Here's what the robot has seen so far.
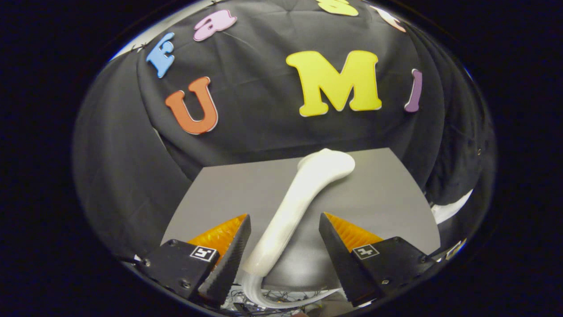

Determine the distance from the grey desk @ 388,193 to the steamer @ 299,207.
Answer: 16.9 cm
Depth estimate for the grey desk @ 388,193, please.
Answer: 19.1 cm
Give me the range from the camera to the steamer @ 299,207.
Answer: 16.0 cm
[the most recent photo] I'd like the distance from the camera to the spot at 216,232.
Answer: 9.8 cm
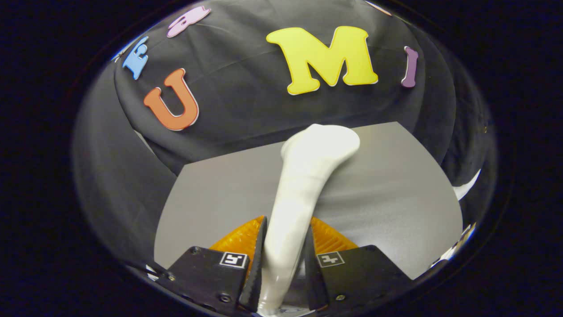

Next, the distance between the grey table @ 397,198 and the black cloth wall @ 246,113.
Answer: 58.2 cm
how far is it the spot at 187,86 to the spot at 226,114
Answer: 24.1 cm
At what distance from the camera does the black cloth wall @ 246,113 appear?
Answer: 55.5 cm
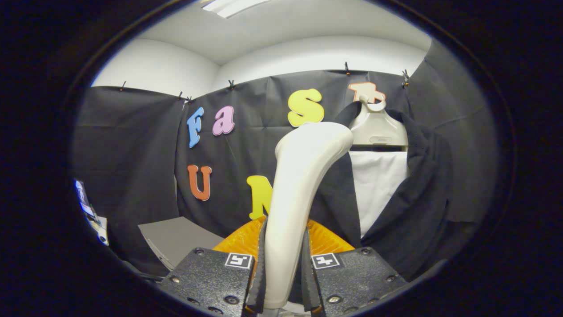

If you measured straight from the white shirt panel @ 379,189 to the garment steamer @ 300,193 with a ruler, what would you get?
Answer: 19.6 cm
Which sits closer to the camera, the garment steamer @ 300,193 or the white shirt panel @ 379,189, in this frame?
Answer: the garment steamer
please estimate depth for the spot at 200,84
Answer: 137.3 cm
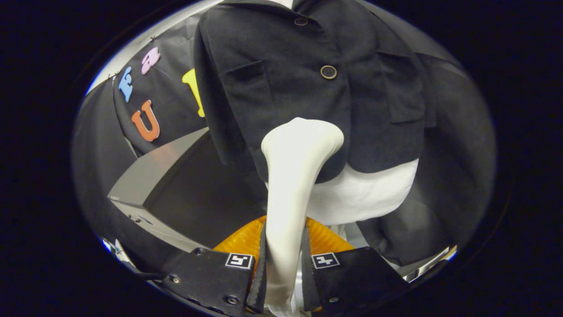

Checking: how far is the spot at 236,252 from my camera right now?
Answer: 7.4 cm
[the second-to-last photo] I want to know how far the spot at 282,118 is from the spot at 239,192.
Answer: 55.4 cm
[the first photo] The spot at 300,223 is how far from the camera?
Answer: 18.6 cm
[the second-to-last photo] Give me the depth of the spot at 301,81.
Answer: 70.6 cm
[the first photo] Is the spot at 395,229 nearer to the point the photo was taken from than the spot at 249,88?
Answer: yes
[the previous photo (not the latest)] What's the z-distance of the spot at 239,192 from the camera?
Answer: 82.5 cm
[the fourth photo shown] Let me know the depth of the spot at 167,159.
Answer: 25.2 cm
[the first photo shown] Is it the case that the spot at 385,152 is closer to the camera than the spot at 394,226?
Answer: no
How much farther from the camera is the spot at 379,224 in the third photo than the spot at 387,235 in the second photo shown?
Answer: 9.2 cm
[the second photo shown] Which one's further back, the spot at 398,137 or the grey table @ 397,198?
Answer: the spot at 398,137
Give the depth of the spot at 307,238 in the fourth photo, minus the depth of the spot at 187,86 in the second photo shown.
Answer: -32.1 cm
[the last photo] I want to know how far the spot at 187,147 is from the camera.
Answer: 28.6 cm
